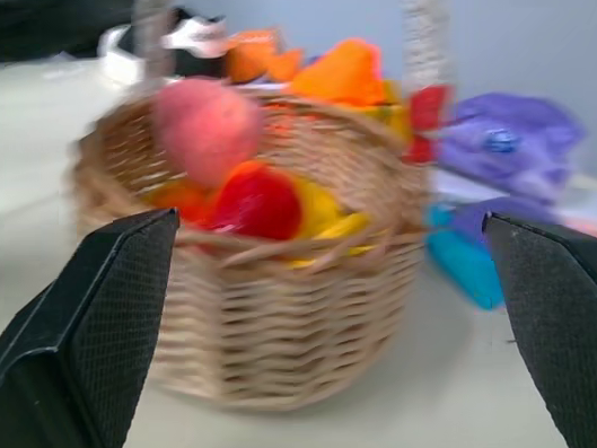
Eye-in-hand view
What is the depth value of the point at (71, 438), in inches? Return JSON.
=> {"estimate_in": 2.4}
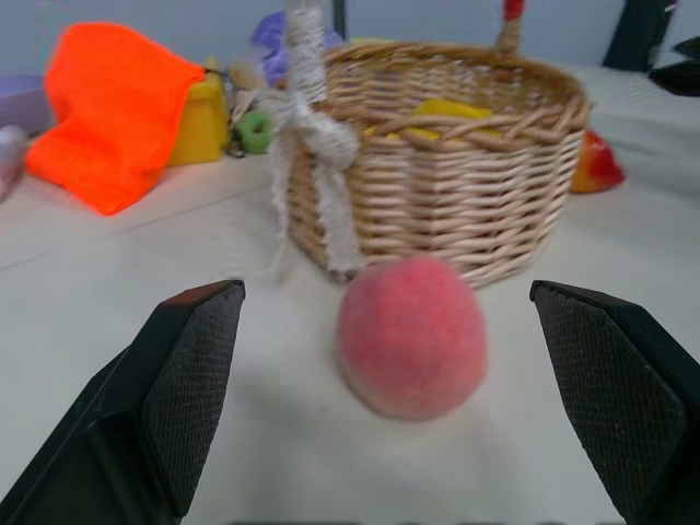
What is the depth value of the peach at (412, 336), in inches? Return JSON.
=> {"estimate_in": 6.3}
